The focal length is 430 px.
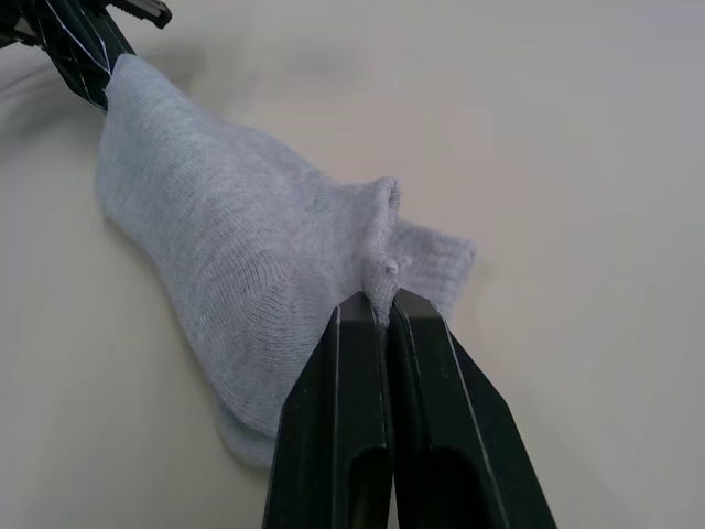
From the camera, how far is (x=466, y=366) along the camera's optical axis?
6.6 centimetres

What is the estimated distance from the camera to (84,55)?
191 mm

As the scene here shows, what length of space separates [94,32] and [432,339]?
211 millimetres

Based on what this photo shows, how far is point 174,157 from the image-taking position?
14.8 centimetres

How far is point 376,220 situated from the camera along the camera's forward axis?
0.11 meters

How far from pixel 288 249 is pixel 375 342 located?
0.05 meters

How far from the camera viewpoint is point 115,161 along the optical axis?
17.0cm

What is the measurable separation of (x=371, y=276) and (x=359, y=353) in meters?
0.03

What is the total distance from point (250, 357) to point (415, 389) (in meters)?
0.06

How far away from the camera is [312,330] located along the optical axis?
10.0cm

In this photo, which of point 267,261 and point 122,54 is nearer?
point 267,261

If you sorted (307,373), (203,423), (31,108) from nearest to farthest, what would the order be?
(307,373)
(203,423)
(31,108)

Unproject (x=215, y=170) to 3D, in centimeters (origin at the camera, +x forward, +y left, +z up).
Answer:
(13.9, 4.4, 3.0)

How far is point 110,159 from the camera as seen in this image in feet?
0.56

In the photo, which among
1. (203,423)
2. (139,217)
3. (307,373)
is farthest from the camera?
(139,217)

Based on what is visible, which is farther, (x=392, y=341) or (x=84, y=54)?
(x=84, y=54)

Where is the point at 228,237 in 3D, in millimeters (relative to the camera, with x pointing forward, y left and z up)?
(120, 34, 7)

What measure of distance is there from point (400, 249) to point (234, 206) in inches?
1.96

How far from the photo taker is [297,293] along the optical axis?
10.6 centimetres

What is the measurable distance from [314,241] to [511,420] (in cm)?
7.4

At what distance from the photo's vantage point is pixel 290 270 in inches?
4.36

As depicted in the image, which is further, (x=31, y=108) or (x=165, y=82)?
(x=31, y=108)

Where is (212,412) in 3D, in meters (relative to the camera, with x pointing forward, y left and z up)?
(0.105, 0.034, -0.037)
